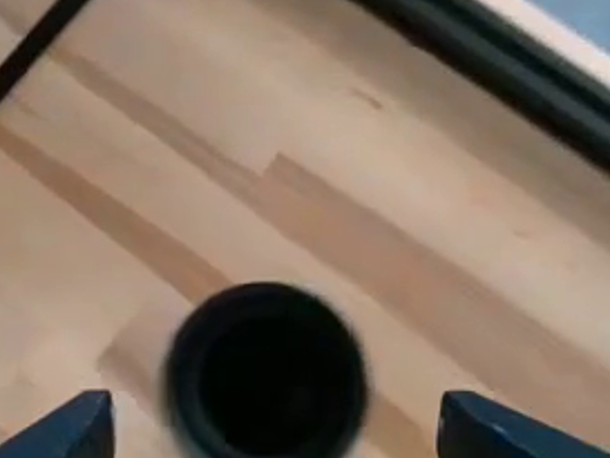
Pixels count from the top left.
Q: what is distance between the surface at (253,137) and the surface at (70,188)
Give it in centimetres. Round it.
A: 8 cm
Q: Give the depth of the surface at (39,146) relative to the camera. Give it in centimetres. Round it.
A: 30 cm
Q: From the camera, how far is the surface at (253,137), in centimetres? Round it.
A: 30 cm
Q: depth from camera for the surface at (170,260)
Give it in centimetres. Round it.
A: 29 cm
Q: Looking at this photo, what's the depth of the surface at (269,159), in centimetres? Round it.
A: 30 cm
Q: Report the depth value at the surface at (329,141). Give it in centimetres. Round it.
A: 30 cm
